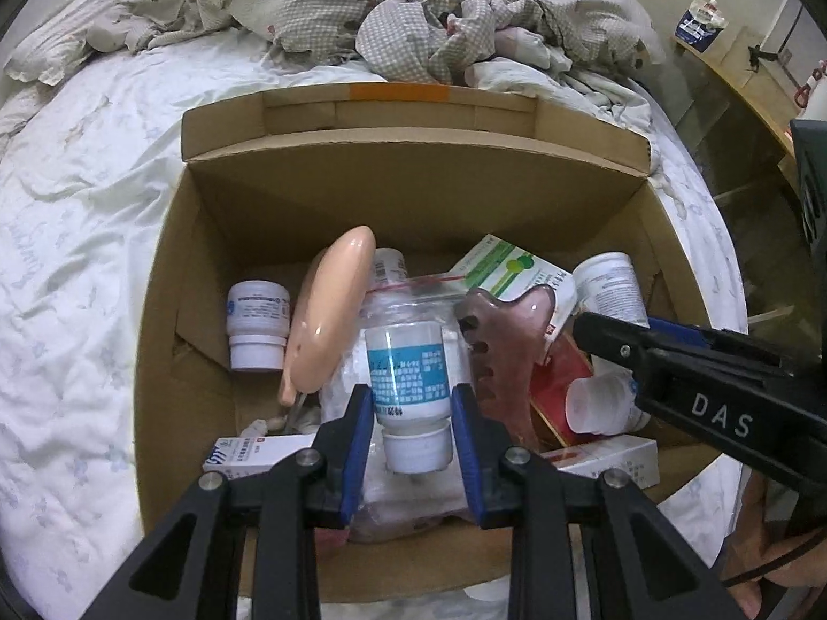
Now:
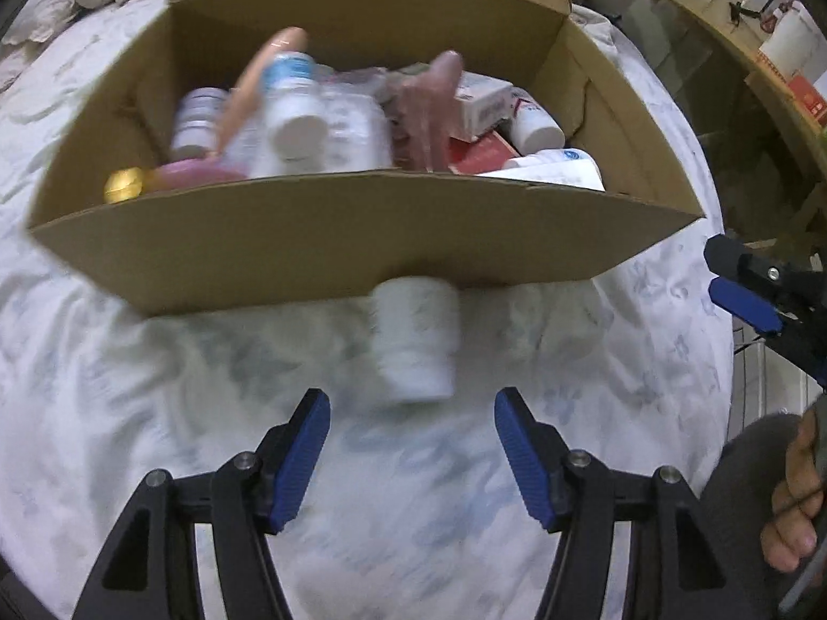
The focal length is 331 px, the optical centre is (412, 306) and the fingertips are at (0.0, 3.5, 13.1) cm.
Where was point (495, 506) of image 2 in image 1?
out of view
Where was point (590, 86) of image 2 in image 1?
[660, 276]
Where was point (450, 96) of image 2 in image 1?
[540, 339]
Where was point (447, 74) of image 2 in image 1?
[537, 314]
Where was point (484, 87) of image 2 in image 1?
[563, 294]
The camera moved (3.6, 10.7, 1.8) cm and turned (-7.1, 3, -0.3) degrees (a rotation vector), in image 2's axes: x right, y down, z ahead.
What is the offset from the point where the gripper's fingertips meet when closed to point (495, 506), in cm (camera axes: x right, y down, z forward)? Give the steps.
Same point in image 1: out of view, so can't triangulate
Estimated depth ≈ 13.9 cm
Right of the camera ≈ 4.1 cm
Down from the camera ≈ 9.9 cm
Offset = (right, down, depth) - fingertips = (4.1, 9.9, 13.9) - (0.0, 3.5, 13.1) = (4.1, 6.4, 0.8) cm
If I closed now, would that point be between the fingertips? no
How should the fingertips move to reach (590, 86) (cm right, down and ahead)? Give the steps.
Same point in image 1: (660, 276)
Lens distortion: too large to triangulate
Estimated depth ≈ 16.1 cm
Right of the camera ≈ 12.0 cm
Down from the camera ≈ -14.8 cm
Offset = (right, down, depth) - fingertips = (12.0, -14.8, 16.1) - (0.0, 3.5, 13.1) = (12.0, -18.3, 3.0) cm
If I closed now, would that point be between the fingertips? no
